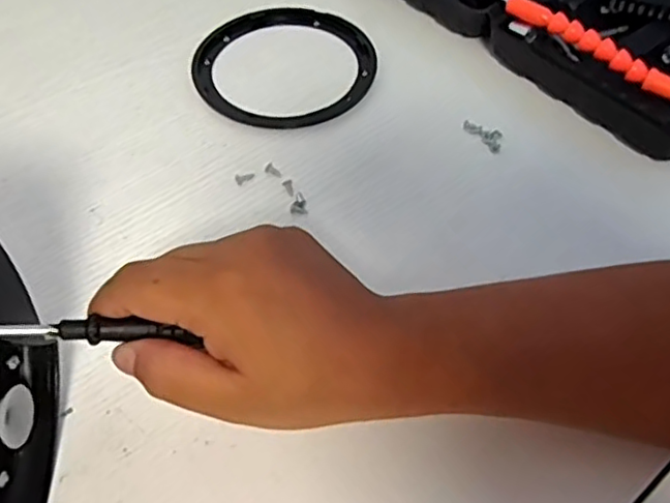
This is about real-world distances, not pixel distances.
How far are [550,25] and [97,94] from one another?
0.328 m

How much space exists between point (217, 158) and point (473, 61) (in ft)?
0.698

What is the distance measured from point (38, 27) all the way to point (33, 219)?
0.195 meters

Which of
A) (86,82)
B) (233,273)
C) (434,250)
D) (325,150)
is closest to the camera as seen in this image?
(233,273)

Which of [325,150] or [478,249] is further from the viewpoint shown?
[325,150]

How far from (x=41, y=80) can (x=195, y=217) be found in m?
0.185

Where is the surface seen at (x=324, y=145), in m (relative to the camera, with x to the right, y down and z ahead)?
(-0.007, -0.071, 0.437)

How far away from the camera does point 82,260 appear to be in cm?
38.9

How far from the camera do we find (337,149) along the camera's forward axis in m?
0.435

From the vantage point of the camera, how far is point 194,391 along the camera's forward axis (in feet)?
0.783

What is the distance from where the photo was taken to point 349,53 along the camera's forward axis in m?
0.495

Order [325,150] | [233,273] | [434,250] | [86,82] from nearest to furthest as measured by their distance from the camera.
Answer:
[233,273], [434,250], [325,150], [86,82]

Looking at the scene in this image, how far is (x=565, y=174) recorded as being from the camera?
437 millimetres

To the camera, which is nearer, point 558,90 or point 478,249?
point 478,249

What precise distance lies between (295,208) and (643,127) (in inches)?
9.03

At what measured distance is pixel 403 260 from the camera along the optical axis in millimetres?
386

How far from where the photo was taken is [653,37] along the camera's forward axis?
0.486 meters

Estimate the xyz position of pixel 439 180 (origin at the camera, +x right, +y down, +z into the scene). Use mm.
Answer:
(68, -46, 419)

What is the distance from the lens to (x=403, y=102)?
0.462 metres

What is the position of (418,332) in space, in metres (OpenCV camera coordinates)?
(0.032, 0.030, 0.248)

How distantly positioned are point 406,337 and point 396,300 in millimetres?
30

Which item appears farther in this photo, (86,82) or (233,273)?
(86,82)

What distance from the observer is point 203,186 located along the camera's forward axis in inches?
16.47
